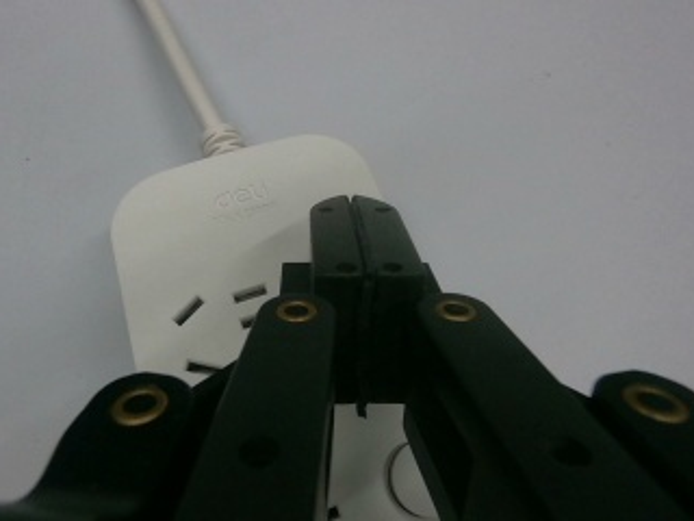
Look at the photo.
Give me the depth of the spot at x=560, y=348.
~14.3 centimetres
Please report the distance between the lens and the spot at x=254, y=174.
~12.4 centimetres
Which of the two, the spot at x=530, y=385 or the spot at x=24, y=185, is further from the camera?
the spot at x=24, y=185
